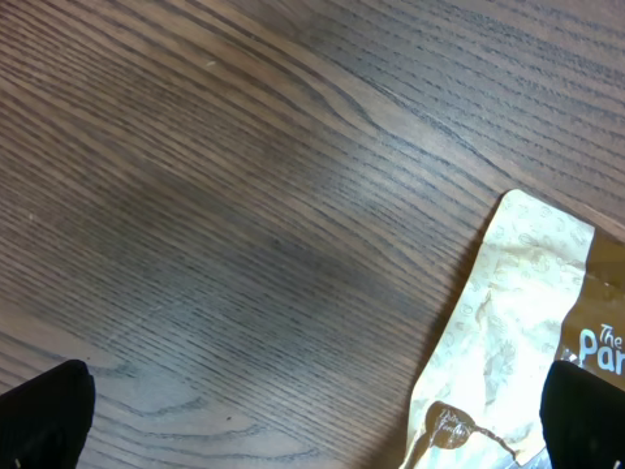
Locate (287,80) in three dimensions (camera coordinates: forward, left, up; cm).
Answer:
(17.5, 1.0, 6.4)

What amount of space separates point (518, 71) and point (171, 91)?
0.145 m

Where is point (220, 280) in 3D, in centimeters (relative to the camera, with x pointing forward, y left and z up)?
(19.2, 4.2, -2.1)

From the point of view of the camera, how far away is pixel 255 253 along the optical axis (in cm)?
18.9

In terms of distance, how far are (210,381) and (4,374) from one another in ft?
0.326

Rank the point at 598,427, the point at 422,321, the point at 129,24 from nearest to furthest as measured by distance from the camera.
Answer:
the point at 598,427 < the point at 129,24 < the point at 422,321

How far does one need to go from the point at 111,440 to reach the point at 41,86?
0.553 ft

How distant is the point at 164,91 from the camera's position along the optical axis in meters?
0.175

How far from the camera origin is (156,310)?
0.194 m

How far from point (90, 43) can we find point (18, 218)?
8.2 centimetres

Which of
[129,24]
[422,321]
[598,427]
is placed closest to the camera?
[598,427]

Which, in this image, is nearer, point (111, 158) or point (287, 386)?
point (111, 158)

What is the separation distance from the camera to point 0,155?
18.0 cm

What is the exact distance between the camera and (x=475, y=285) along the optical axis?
189 millimetres

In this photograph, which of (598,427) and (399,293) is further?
(399,293)

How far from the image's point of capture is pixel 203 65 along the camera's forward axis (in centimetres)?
17.3

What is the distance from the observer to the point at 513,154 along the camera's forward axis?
0.182 metres

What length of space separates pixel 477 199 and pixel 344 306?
76 millimetres

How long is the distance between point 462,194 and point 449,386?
3.50 inches

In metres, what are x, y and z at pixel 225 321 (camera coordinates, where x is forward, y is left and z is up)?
(0.196, 0.040, -0.040)

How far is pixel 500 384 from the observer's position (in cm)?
18.9

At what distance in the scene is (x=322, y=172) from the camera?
7.19 inches

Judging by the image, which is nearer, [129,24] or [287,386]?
[129,24]
